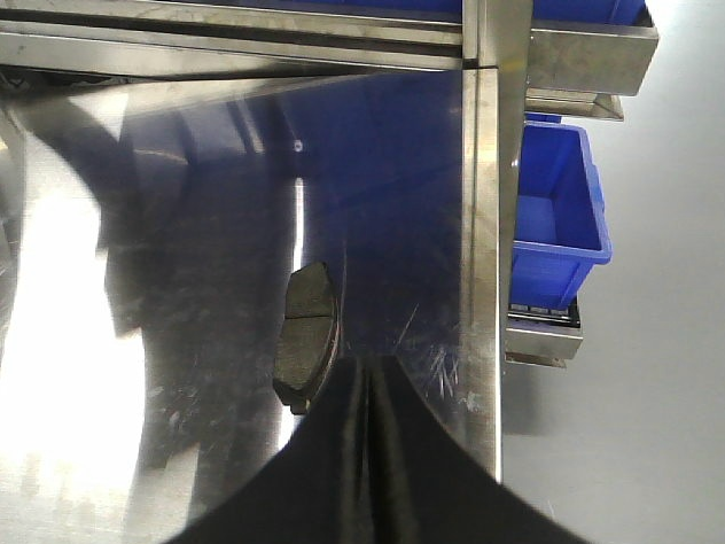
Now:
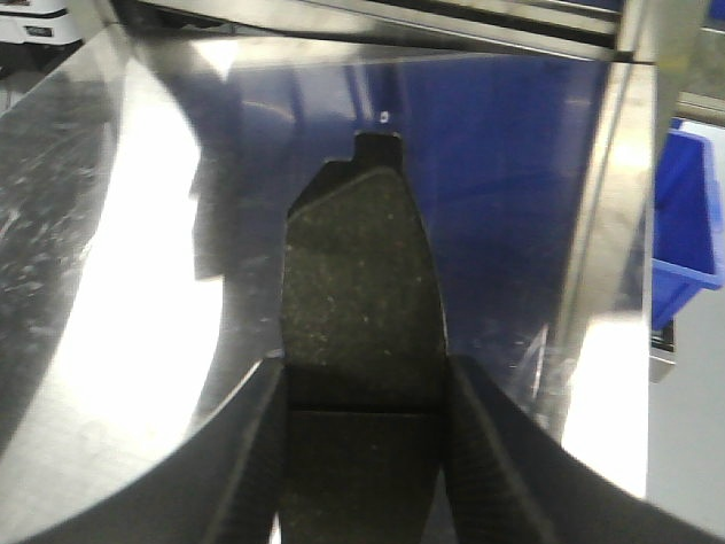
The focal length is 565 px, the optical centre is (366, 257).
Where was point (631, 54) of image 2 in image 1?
[476, 60]
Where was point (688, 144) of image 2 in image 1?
[566, 134]
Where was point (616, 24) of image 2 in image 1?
[460, 35]
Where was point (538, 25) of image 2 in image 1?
[391, 45]
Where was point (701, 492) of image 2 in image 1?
[631, 455]
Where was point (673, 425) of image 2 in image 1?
[596, 396]
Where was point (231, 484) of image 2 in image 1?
on the gripper
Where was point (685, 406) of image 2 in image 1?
[604, 377]
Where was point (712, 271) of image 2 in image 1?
[600, 247]
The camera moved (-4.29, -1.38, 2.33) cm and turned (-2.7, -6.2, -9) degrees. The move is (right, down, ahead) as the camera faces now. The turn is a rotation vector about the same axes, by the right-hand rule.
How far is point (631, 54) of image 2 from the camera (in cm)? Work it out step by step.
Same point in image 1: (476, 60)
Lens distortion: small
Corrected for the turn = (476, 60) rotated by (2.7, 6.2, 9) degrees = (577, 49)
Disparity in x = 577 − 631 = -54 px
Pixels from centre = 577 − 366 = 211 px
Depth = (focal length × move right − pixels from centre × move ahead) / disparity = (565 × (-4.29) − 211 × 2.33) / (-54) = (-2423.85 − 491.63) / (-54) = -2915.48 / (-54) = 54.0 cm
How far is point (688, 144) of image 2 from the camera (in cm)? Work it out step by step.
Same point in image 1: (566, 134)
Lens distortion: small
Corrected for the turn = (566, 134) rotated by (2.7, 6.2, 9) degrees = (661, 139)
Disparity in x = 661 − 688 = -27 px
Pixels from centre = 661 − 366 = 295 px
Depth = (focal length × move right − pixels from centre × move ahead) / disparity = (565 × (-4.29) − 295 × 2.33) / (-27) = (-2423.85 − 687.35) / (-27) = -3111.2 / (-27) = 115.2 cm
